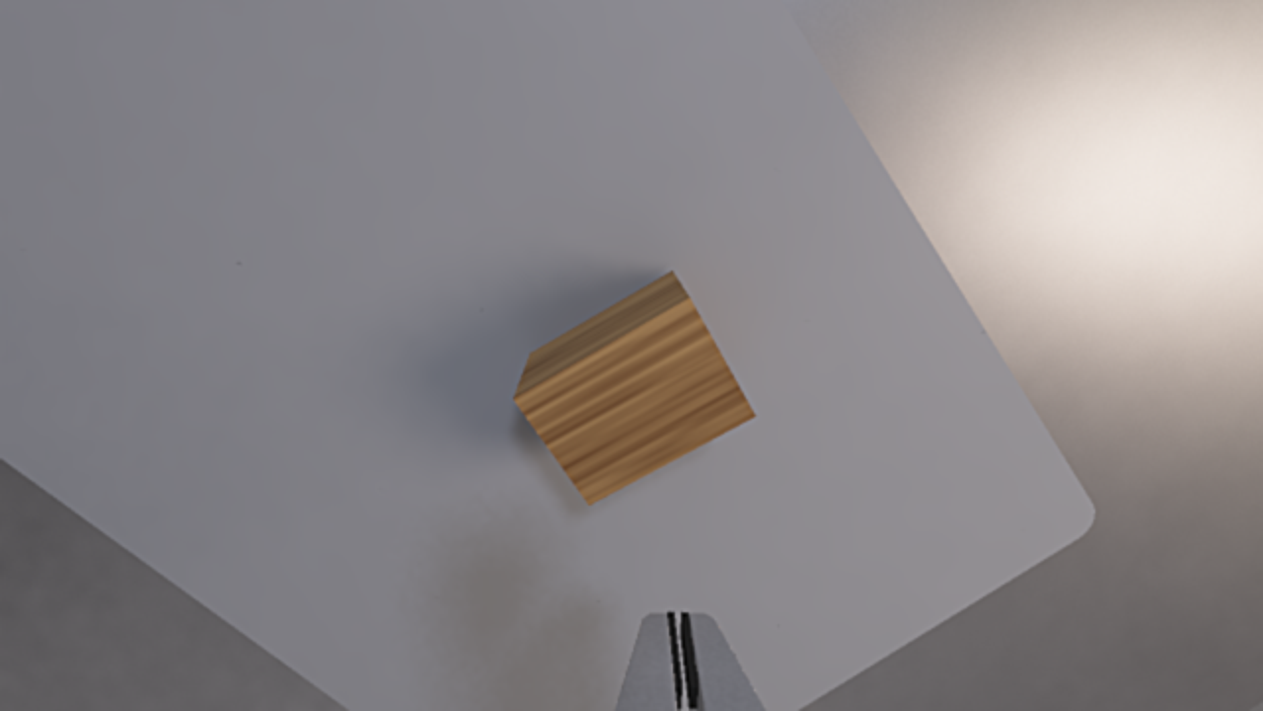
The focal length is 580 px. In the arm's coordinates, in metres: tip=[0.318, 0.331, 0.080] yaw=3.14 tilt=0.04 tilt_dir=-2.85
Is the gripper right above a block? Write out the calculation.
Block: pixel (630, 390)
Where the gripper would land: (649, 453)
Error right in the image: about -0.005 m
Error up in the image: about 0.018 m
Image right, in the arm's axes = (cos(yaw), sin(yaw)) = (cos(3.14), sin(3.14)) = (-1.000, 0.002)
Image up, in the arm's axes = (-sin(yaw), cos(yaw)) = (-0.002, -1.000)
Move = error right * image right + error up * image up = -0.005 * (-1.000, 0.002) + 0.018 * (-0.002, -1.000) = (0.005, -0.018) m
Target = tip + move = (0.318, 0.331) + (0.005, -0.018) = (0.323, 0.313) m
Distance to move = sqrt(0.005^2 + (-0.018)^2) = 0.019 m
Lined up (within 0.02 m)? 0.019 < 0.02, so yes
